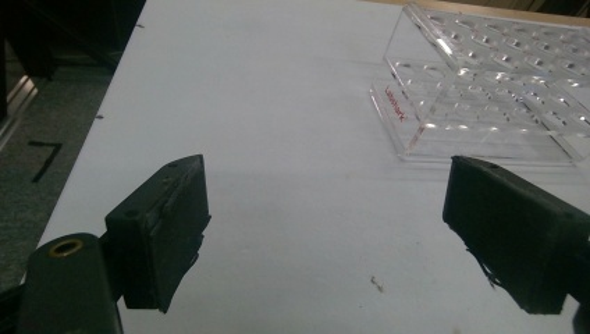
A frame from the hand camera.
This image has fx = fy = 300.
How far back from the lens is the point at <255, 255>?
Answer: 14.6 centimeters
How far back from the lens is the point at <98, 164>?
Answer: 16.5 centimeters
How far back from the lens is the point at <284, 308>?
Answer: 13.3 centimeters
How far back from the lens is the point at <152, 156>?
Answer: 17.5 centimeters
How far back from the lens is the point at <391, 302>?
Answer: 14.2 centimeters
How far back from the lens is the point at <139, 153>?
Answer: 17.4 centimeters
